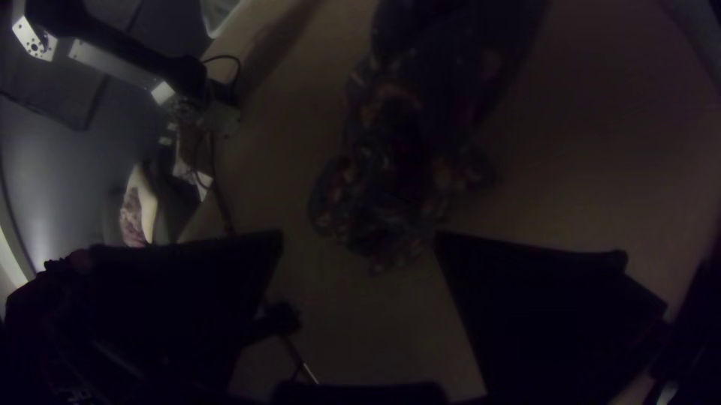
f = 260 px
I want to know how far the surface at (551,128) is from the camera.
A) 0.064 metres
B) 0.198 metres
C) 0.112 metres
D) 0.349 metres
B)
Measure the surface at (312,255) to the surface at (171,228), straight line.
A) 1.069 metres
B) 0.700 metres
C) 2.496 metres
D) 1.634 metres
D)
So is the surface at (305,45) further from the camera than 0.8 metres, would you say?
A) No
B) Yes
A)
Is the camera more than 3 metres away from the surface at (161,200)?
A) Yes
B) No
B)
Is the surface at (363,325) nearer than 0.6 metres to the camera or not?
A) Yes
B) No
A)
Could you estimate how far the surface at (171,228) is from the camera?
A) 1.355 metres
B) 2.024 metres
A)
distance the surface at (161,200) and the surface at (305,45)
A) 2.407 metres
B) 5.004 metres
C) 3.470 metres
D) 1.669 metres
D)
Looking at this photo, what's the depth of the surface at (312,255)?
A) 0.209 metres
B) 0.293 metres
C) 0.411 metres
B)
